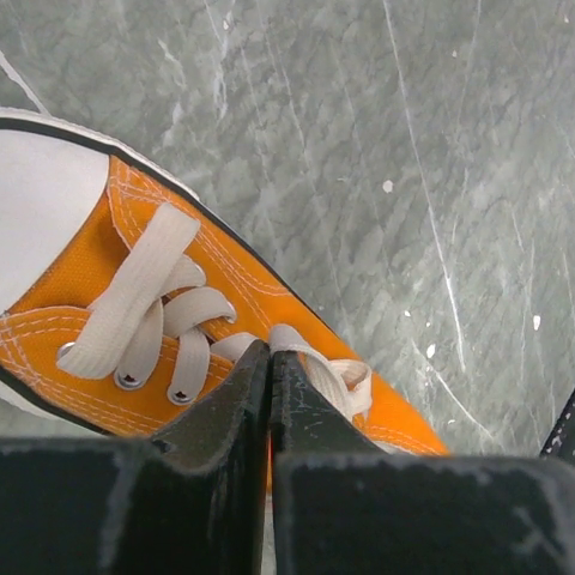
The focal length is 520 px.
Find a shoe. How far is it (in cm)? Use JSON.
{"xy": [52, 264], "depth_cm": 13.8}
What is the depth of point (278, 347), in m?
0.143
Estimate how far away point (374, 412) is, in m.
0.205
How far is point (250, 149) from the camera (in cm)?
22.4
